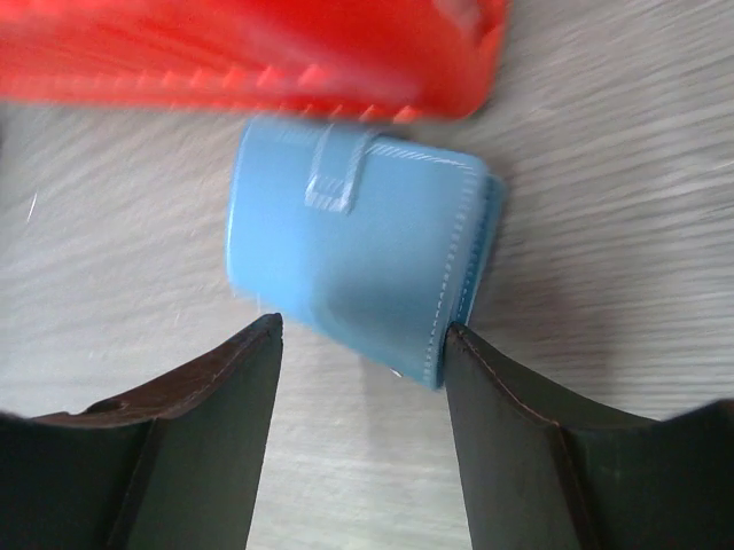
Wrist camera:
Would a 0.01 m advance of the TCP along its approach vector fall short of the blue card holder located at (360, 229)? Yes
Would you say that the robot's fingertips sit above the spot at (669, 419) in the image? Yes
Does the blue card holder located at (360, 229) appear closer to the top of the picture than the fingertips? Yes
